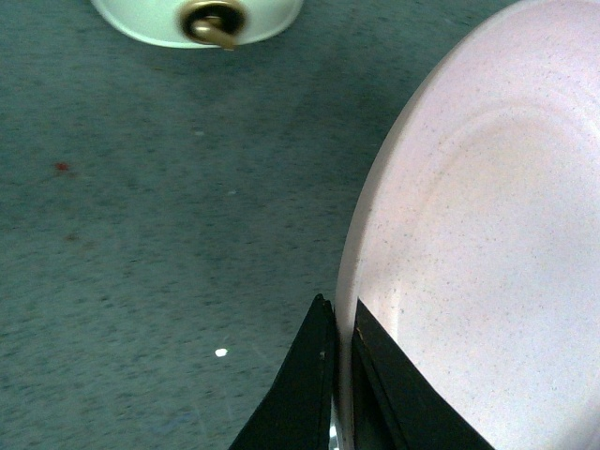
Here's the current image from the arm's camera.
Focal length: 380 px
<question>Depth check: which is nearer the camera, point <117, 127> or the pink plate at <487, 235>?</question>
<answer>the pink plate at <487, 235></answer>
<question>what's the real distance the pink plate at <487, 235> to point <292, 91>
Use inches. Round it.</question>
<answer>8 in</answer>
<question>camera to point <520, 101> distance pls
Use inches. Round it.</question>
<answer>5 in</answer>
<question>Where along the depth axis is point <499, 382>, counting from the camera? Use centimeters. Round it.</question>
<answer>14 cm</answer>
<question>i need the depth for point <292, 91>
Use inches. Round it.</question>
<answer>11 in</answer>
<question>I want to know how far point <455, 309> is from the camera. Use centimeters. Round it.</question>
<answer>13 cm</answer>
